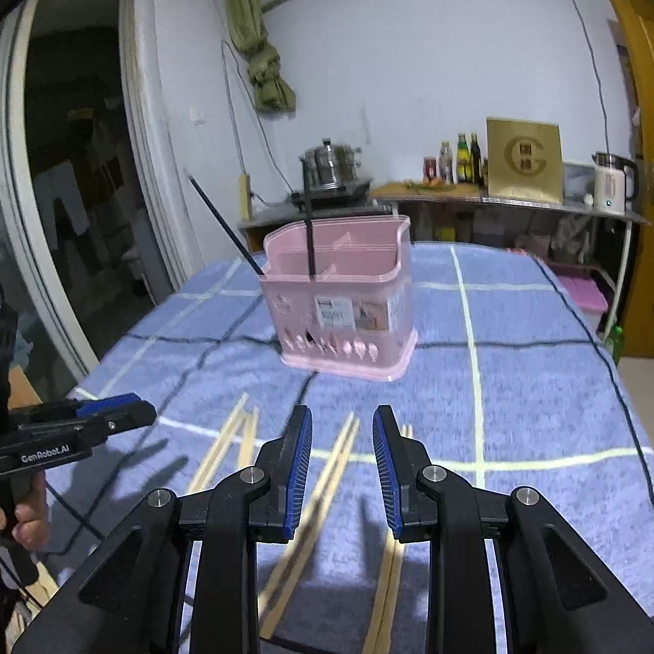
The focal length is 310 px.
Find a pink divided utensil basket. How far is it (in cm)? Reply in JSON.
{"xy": [345, 321], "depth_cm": 28.9}
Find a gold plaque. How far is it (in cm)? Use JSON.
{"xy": [524, 151], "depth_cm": 79.9}
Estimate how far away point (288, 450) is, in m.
0.091
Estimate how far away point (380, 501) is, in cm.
19.9
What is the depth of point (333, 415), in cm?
27.8
